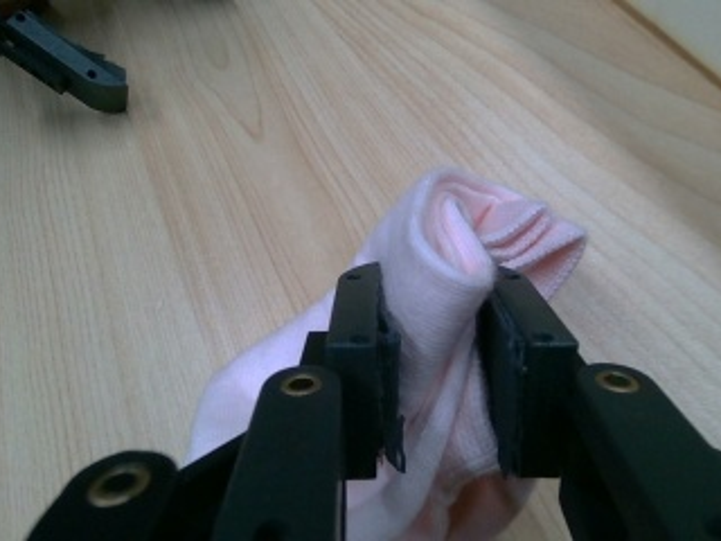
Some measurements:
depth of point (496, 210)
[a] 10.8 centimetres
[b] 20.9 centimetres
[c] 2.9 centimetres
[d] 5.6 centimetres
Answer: a
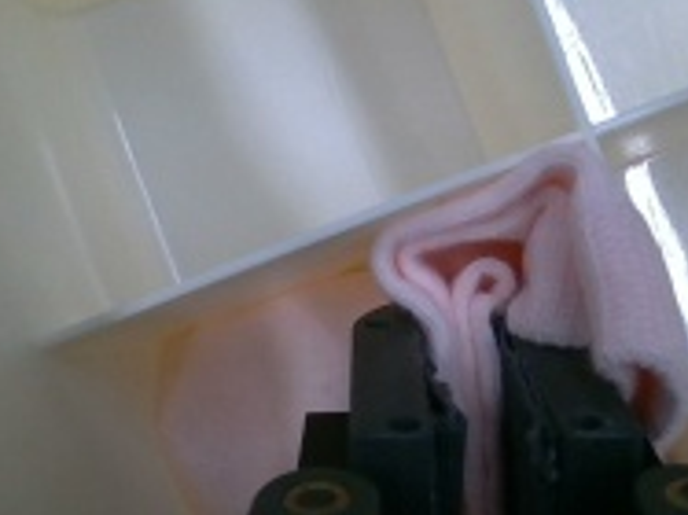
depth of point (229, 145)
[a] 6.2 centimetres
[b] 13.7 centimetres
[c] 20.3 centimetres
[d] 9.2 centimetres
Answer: b
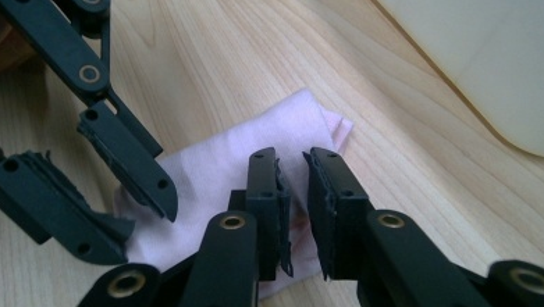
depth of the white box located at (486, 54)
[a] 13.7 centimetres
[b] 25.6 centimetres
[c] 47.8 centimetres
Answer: a
